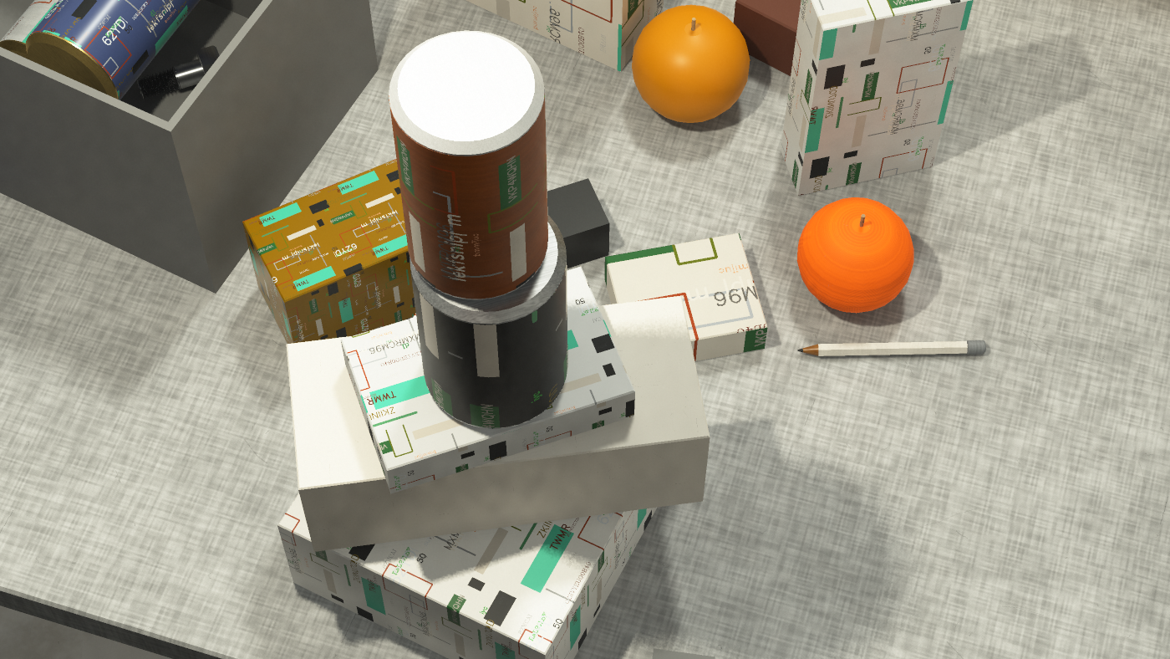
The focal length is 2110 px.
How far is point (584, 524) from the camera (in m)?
1.156
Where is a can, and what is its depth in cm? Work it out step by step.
Location: (471, 162)
Edges: (398, 168), (546, 162)
Size in pixels = √((546 − 398)² + (168 − 162)²) = 148 px
True size ≈ 6.4 cm
Distance = focal length × true size ÷ size in pixels = 2110 × 6.4 ÷ 148 = 91.2 cm
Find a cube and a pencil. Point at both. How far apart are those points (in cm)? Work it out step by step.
Cube: at (580, 222), depth ≈ 130.8 cm
Pencil: at (897, 348), depth ≈ 129.5 cm
Offset across the image ≈ 20.9 cm
Depth offset = 130.8 − 129.5 = 1.3 cm
Total distance = √(offset across the image² + depth offset²) = √(20.9² + 1.3²) = 20.9 cm
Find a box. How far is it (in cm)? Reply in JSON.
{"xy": [335, 258], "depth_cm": 124.8}
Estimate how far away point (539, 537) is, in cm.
115.2
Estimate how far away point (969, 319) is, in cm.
131.5
